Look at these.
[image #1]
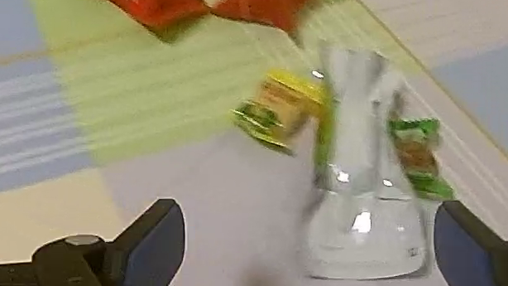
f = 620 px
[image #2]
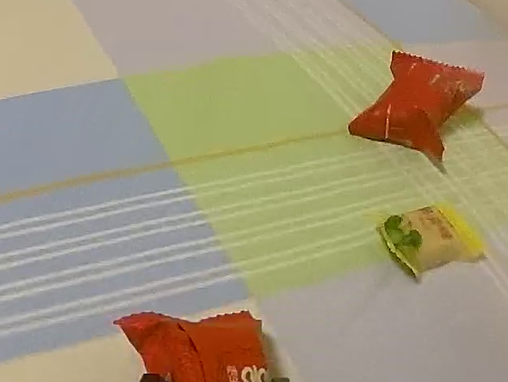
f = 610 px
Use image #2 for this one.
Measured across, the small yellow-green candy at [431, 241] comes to 2.5 cm.
